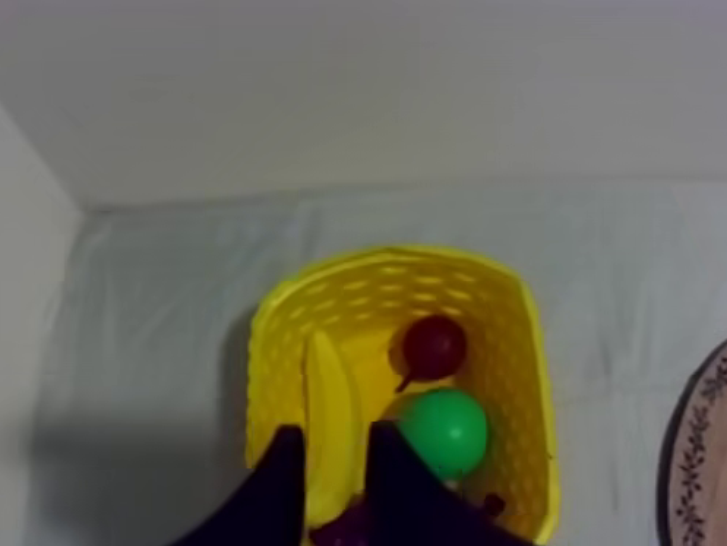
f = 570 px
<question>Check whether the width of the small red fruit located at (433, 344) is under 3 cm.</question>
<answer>Nope.</answer>
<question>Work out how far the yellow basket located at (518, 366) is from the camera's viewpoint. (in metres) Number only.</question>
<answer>0.372</answer>
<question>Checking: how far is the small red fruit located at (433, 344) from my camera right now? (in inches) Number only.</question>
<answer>16.3</answer>
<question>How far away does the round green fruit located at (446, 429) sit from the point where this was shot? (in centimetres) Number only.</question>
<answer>36.9</answer>
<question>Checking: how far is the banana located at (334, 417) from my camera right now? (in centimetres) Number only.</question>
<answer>42.5</answer>
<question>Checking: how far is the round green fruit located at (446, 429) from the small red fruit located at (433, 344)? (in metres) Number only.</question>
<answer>0.070</answer>
